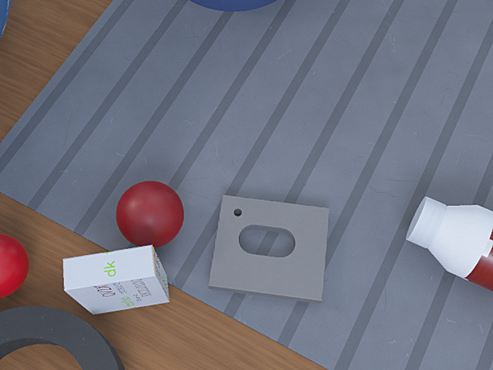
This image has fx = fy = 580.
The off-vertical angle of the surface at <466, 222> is 64°.
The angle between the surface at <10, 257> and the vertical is 43°.
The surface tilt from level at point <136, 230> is 50°.
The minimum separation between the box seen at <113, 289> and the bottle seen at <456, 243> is 15.3 centimeters.
